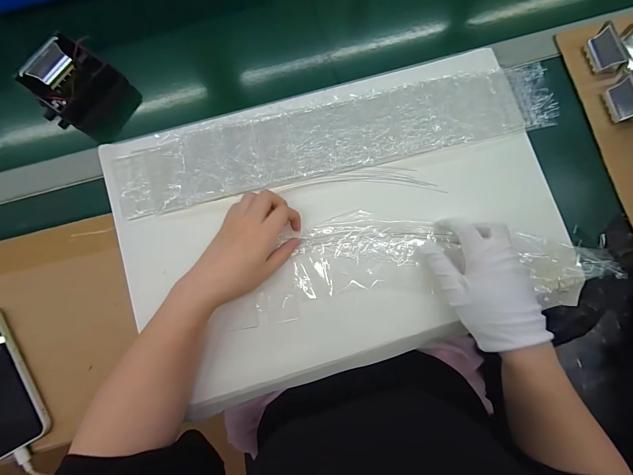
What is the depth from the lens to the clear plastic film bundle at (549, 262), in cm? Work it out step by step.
Opposite edges: (296, 252), (619, 265)
True span parallel to the image plane ≈ 39.9 cm
Span in the image = √((619 − 296)² + (265 − 252)²) = 323 px
Focal length ≈ 290 px
Depth = focal length × true span / span in the image = 290 × 39.9 / 323 = 35.8 cm
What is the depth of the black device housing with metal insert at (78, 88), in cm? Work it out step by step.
Opposite edges: (30, 56), (122, 128)
True span parallel to the image plane ≈ 15.4 cm
Span in the image = √((122 − 30)² + (128 − 56)²) = 117 px
Depth = focal length × true span / span in the image = 290 × 15.4 / 117 = 38.2 cm
